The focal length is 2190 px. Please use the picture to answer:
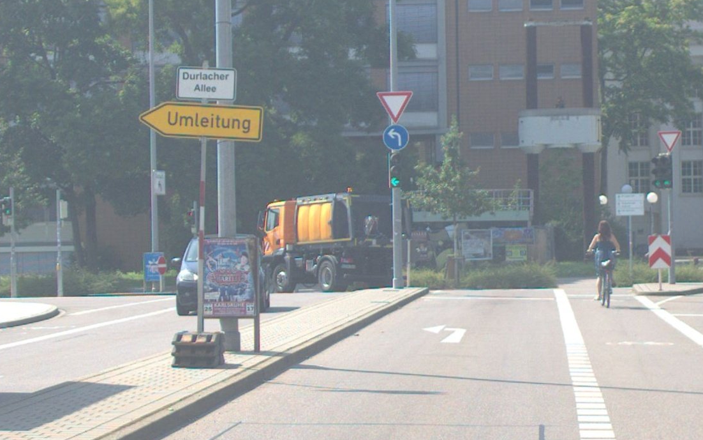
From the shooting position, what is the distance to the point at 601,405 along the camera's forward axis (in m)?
18.9

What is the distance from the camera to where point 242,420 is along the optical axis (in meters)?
17.3

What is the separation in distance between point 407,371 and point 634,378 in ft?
7.84

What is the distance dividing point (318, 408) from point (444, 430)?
2416 mm

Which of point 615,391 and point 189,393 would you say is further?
point 615,391

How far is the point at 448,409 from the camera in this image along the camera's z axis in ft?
60.7

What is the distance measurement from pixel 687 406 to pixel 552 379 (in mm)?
3416

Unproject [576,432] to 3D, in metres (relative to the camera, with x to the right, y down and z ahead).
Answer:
(1.66, 1.57, 16.15)

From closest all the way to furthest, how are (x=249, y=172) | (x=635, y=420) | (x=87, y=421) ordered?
(x=87, y=421) → (x=635, y=420) → (x=249, y=172)

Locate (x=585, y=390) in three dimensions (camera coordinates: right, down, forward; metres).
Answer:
(2.22, 1.60, 20.64)

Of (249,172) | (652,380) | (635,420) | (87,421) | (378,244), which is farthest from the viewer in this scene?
(378,244)

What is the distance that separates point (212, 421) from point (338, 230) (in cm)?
5229

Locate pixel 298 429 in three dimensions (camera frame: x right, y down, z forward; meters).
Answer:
(-0.40, 1.58, 16.59)

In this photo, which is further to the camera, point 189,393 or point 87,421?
point 189,393

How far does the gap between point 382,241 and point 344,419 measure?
1954 inches

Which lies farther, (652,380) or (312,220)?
(312,220)

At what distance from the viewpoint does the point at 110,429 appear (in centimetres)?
1517

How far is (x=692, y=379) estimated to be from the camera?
73.9 ft

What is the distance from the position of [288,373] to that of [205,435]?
6137 millimetres

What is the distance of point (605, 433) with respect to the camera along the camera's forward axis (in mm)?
16245

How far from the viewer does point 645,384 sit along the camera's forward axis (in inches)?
853

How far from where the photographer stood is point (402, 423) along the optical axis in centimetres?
1718

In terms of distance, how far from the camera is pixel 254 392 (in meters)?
19.6
